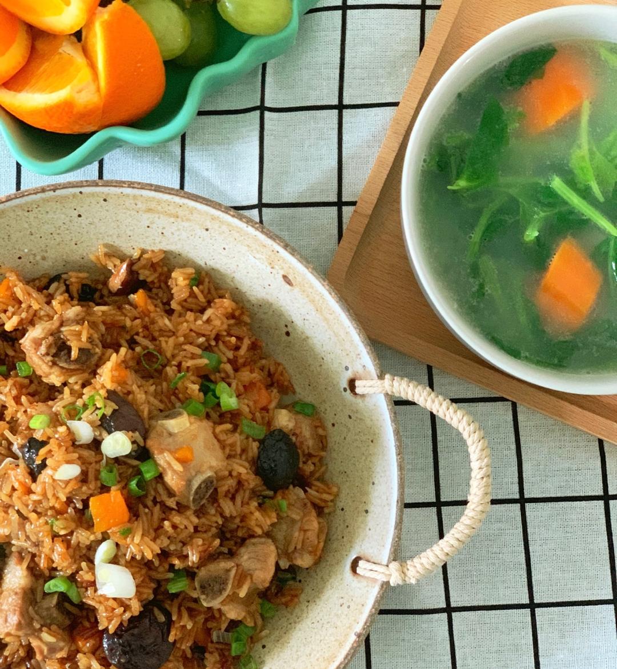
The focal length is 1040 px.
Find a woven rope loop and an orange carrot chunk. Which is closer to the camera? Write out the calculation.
Woven rope loop: at (475, 482), depth: about 37.5 cm
Orange carrot chunk: at (568, 288), depth: about 42.8 cm
Compare the depths: 37.5 < 42.8
Answer: woven rope loop
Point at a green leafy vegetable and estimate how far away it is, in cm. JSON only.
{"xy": [484, 149], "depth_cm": 42.3}
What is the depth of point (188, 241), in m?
0.421
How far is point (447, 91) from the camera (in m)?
0.411
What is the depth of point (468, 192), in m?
0.424
